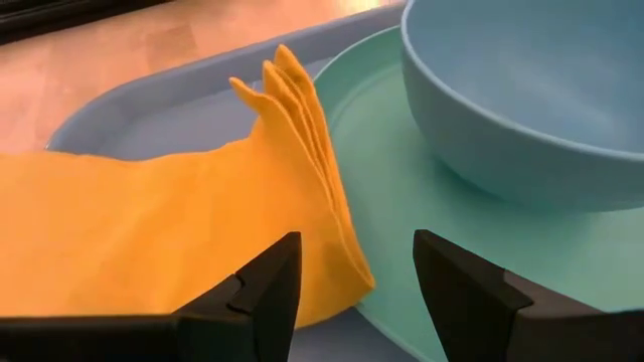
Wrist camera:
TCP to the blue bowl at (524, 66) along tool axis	9.7 cm
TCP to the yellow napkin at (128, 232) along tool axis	5.7 cm
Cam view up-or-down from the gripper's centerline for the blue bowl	up
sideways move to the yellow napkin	left: 11.6 cm
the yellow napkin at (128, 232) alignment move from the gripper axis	left: 11.6 cm, down: 2.8 cm
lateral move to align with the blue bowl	right: 10.2 cm
